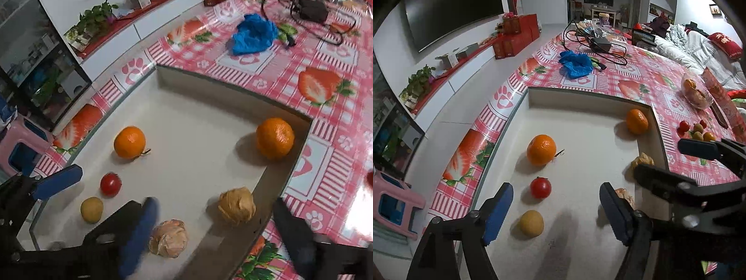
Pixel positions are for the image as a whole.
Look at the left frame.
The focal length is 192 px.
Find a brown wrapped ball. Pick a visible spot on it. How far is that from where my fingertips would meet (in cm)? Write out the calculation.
Where the fingertips would meet: at (216, 202), depth ≈ 12.9 cm
Brown wrapped ball: at (236, 206), depth ≈ 13.9 cm
Ahead = object depth - fingertip depth = 13.9 - 12.9 = 1.0 cm
Right of the fingertips ≈ 1.5 cm
Down from the fingertips ≈ 0.6 cm
Distance = √(ahead² + right² + down²) = √(1.0² + 1.5² + 0.6²) = 1.9 cm
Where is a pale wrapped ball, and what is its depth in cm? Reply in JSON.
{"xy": [169, 237], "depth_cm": 12.8}
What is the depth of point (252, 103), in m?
0.189
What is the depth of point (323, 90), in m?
0.212
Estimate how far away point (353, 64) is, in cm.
23.0
